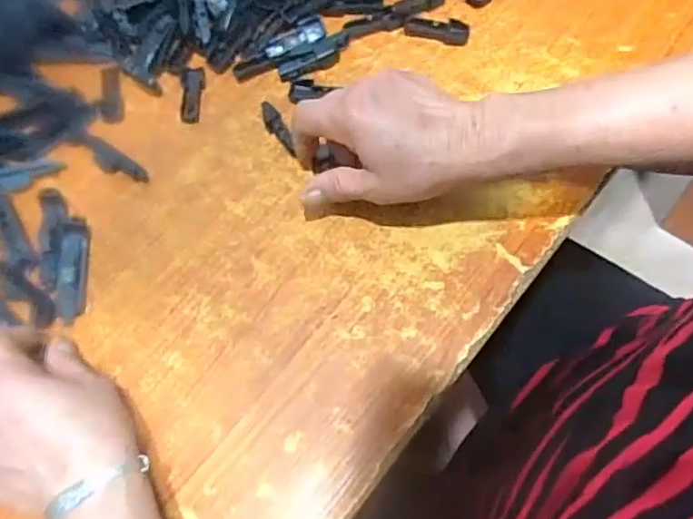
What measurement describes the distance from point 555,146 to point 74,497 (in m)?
0.317

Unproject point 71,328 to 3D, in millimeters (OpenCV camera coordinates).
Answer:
(-187, 47, 410)

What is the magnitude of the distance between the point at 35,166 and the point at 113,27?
0.441 feet

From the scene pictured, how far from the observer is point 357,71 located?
481 millimetres

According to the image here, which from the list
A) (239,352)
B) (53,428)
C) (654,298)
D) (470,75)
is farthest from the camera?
(654,298)

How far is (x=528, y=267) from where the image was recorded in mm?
402

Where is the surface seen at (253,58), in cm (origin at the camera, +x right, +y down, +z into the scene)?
(-7.5, -16.2, 48.7)

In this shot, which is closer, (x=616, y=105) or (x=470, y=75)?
(x=616, y=105)

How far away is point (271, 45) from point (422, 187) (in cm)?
20.5

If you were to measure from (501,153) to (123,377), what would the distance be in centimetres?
27.6

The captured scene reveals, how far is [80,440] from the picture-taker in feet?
1.041

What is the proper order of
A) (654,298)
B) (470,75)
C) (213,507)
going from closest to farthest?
(213,507) → (470,75) → (654,298)

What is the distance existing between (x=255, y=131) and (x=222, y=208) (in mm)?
71

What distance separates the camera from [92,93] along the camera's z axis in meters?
0.485

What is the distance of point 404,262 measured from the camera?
41.2 centimetres

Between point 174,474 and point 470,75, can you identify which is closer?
point 174,474

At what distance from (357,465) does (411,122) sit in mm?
207

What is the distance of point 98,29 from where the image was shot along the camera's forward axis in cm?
50.3

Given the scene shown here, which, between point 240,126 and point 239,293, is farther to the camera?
point 240,126

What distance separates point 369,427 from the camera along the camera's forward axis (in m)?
0.368

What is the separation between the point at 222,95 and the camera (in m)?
0.484

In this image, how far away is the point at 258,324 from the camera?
0.402 m

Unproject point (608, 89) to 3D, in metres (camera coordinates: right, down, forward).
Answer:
(0.148, -0.096, 0.340)
